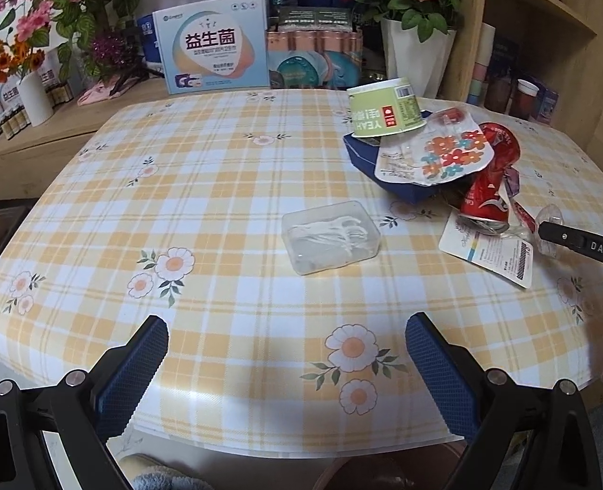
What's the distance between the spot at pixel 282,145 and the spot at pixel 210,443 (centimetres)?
Straight line: 35.5cm.
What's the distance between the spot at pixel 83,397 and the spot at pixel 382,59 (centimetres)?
Straight line: 90.7cm.
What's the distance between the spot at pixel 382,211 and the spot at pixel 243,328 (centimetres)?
Straight line: 18.3cm.
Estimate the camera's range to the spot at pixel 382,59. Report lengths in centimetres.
Somewhere near 69.8cm.
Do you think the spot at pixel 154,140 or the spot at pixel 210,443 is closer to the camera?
Looks like the spot at pixel 210,443.
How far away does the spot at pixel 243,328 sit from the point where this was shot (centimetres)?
Its depth is about 21.6cm.
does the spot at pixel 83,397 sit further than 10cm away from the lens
no
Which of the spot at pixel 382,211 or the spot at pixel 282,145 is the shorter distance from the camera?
The spot at pixel 382,211, by the look of it.
